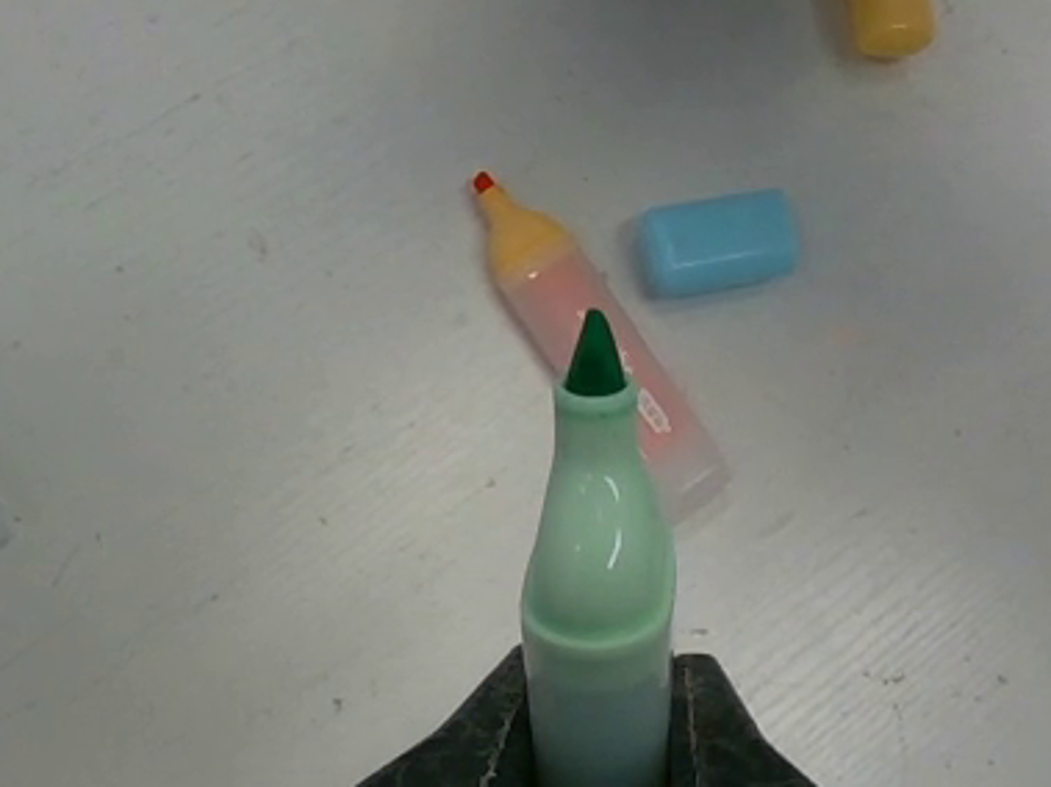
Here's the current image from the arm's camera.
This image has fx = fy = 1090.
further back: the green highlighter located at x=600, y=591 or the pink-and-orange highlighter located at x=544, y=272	The pink-and-orange highlighter
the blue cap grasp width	0.02 meters
